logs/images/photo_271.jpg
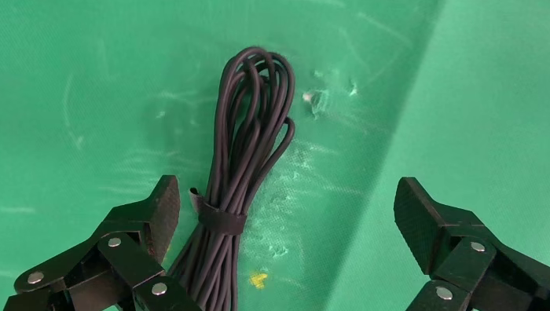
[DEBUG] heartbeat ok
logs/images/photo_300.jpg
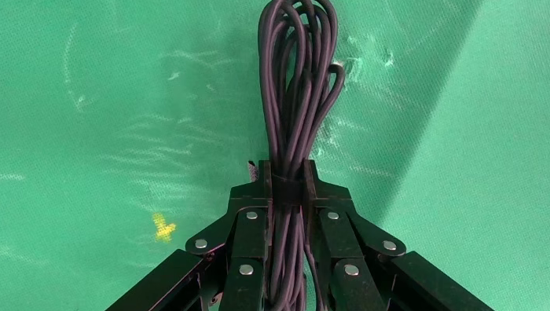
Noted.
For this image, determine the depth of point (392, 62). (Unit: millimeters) 180 mm
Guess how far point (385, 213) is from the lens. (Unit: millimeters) 192 mm
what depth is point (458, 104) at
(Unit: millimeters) 187 mm
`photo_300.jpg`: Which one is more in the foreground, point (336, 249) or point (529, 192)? Point (336, 249)
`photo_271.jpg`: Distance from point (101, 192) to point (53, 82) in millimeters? 66 mm
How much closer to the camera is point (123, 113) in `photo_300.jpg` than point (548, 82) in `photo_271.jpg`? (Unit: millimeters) 40 mm
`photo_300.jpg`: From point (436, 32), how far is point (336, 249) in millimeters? 138 mm
